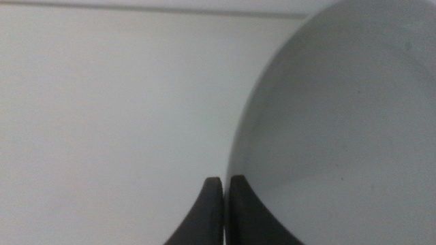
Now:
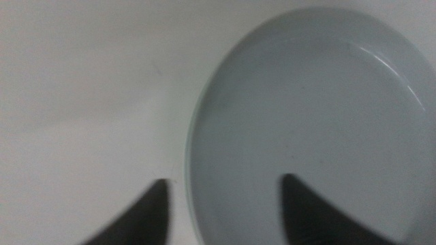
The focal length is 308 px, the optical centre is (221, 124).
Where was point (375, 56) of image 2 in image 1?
out of view
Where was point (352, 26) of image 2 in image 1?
out of view
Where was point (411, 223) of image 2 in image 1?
out of view
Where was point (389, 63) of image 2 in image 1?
out of view
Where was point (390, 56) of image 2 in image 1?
out of view
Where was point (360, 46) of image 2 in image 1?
out of view
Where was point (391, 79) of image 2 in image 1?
out of view
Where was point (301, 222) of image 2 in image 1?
on the gripper
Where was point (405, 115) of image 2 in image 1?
out of view
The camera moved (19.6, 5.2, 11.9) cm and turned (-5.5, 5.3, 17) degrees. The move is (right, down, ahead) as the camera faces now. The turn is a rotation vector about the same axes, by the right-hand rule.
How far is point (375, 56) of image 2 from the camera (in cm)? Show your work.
Same point in image 1: out of view, so can't triangulate
Depth ≈ 22.4 cm
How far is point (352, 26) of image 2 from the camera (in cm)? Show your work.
Same point in image 1: out of view, so can't triangulate
Depth ≈ 22.2 cm
